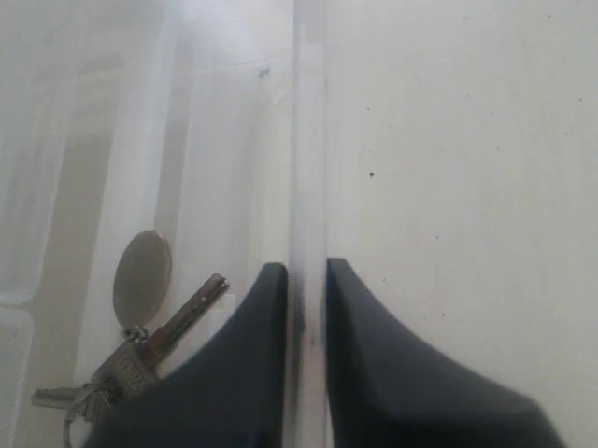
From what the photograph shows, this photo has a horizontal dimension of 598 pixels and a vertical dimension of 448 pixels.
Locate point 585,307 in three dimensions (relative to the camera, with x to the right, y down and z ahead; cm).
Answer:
(12.0, 4.4, 19.4)

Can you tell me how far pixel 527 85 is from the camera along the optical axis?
0.764 ft

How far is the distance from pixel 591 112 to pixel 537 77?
31 millimetres

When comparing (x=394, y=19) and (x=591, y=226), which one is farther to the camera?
(x=394, y=19)

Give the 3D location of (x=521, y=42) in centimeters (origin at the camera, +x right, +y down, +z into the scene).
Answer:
(11.7, -8.4, 24.1)

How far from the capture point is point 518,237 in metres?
0.21

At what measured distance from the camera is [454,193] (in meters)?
0.23

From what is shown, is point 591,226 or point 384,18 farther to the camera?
point 384,18

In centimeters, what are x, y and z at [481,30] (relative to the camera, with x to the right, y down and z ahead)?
(10.0, -9.4, 25.3)

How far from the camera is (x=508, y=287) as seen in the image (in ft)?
0.68

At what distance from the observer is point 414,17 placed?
0.896ft

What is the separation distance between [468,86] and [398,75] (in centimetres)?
4.0

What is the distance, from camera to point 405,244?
0.764 ft

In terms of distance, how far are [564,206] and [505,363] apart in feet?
0.24

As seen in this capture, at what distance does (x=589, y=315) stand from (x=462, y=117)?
0.362 feet

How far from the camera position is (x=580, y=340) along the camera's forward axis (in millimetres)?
191

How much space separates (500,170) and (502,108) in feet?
0.11

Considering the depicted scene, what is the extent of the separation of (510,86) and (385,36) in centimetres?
7.9

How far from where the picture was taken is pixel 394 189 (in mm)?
245

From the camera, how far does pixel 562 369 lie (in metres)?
0.19
